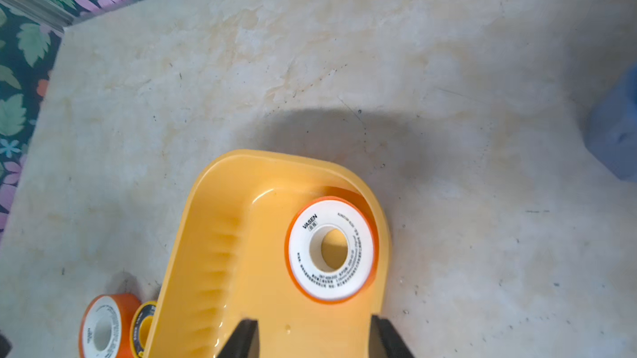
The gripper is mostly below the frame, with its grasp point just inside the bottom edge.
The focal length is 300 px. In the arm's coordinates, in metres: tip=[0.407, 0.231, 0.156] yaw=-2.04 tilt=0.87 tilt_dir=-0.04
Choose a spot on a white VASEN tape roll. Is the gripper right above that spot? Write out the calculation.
White VASEN tape roll: at (331, 284)
Where the gripper would land: (391, 299)
Error right in the image ~ -0.034 m
Error up in the image ~ 0.010 m
Image right, in the arm's axes = (cos(yaw), sin(yaw)) = (cos(-2.04), sin(-2.04)) = (-0.452, -0.892)
Image up, in the arm's axes = (-sin(yaw), cos(yaw)) = (0.892, -0.452)
Move = error right * image right + error up * image up = -0.034 * (-0.452, -0.892) + 0.010 * (0.892, -0.452) = (0.024, 0.026) m
Target = tip + move = (0.407, 0.231) + (0.024, 0.026) = (0.431, 0.257) m
Distance to move = sqrt(0.024**2 + 0.026**2) = 0.035 m
Lined up (within 0.02 m)? 0.035 >= 0.02, so no
